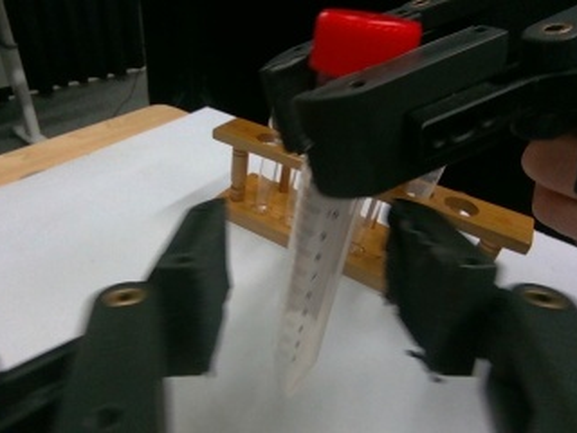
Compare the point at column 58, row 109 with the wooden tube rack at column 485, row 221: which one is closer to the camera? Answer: The wooden tube rack at column 485, row 221, by the look of it.
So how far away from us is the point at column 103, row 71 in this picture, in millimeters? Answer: The camera is 2198 mm from the point at column 103, row 71.
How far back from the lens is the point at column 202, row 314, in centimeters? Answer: It's 8.1 cm away.
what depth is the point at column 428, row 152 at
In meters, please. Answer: Maybe 0.081 m.
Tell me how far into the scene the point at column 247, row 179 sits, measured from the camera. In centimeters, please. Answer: Approximately 39.2 cm.
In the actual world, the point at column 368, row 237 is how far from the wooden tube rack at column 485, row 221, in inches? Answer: Just about 4.1 in.
